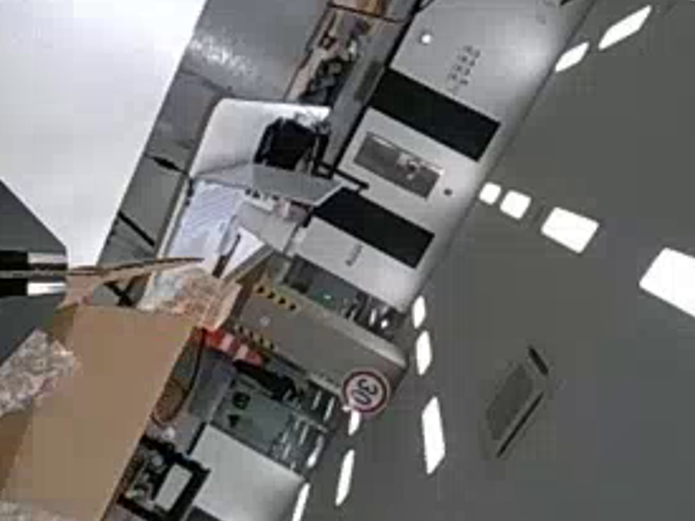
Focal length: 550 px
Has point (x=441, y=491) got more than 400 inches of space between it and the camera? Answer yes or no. No
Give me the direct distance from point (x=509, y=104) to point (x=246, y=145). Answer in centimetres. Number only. 985.4
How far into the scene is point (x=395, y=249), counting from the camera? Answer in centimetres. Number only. 1108.0
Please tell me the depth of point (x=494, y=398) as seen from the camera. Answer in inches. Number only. 185.4
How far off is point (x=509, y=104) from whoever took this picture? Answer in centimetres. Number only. 1025.6
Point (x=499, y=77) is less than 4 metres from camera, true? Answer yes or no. No
